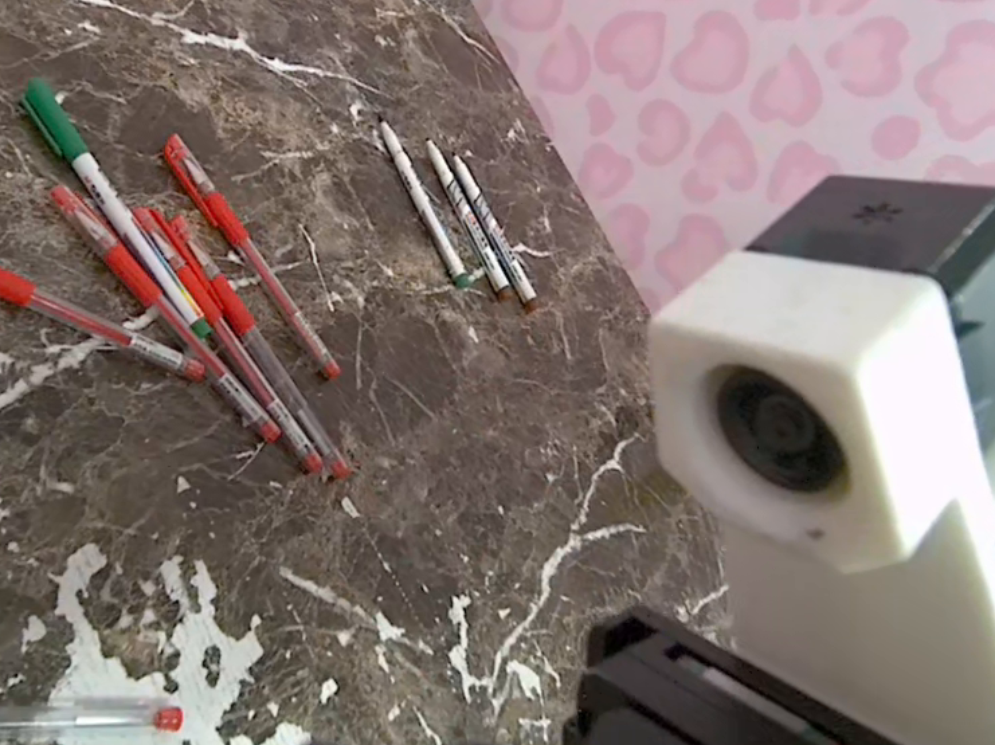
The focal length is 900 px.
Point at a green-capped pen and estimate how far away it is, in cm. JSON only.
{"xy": [44, 110], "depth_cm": 43.2}
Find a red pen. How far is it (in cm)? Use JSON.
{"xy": [179, 156], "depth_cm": 48.3}
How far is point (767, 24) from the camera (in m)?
0.813
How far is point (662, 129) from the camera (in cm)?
87.8
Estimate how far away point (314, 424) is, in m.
0.456
